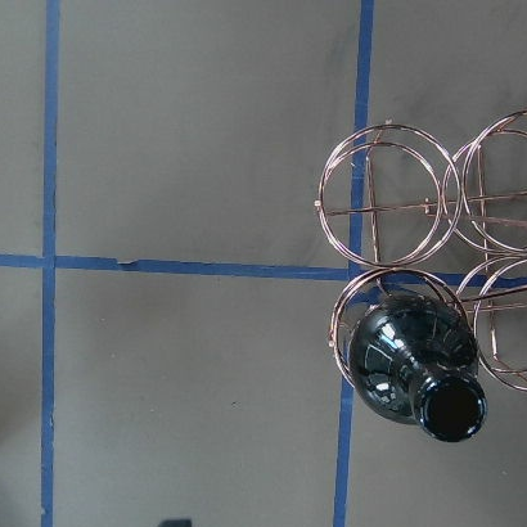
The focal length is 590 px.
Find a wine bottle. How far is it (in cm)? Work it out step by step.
Location: (414, 350)
Edges: (399, 422), (447, 306)
Size in pixels = sqrt((447 - 399)**2 + (422 - 306)**2) = 126 px
True size ~ 6.8 cm
Distance from the camera = focal length * true size / size in pixels = 590 * 6.8 / 126 = 31.8 cm
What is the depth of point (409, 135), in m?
0.469
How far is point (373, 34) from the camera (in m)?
0.461
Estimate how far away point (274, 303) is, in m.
0.481
